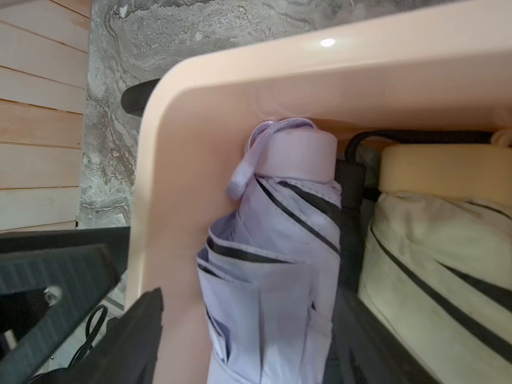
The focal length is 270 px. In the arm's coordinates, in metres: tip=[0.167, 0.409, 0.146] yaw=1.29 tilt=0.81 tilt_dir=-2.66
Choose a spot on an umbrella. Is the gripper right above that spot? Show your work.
Umbrella: at (269, 253)
Where the gripper would land: (353, 239)
Gap right in the image ≈ -0.009 m
Gap up in the image ≈ 0.010 m (measured in the arm's xy plane; from this camera angle, the point appears below the landing spot)
Image right, in the arm's axes = (cos(yaw), sin(yaw)) = (cos(1.29), sin(1.29)) = (0.277, 0.961)
Image up, in the arm's axes = (-sin(yaw), cos(yaw)) = (-0.961, 0.277)
Move = gap right × image right + gap up × image up = -0.009 × (0.277, 0.961) + 0.010 × (-0.961, 0.277) = (-0.012, -0.006) m
New position = tip + move = (0.167, 0.409) + (-0.012, -0.006) = (0.155, 0.403) m
Distance to move = √((-0.012)² + (-0.006)²) = 0.013 m
Lined up (within 0.02 m)? 0.013 < 0.02, so yes
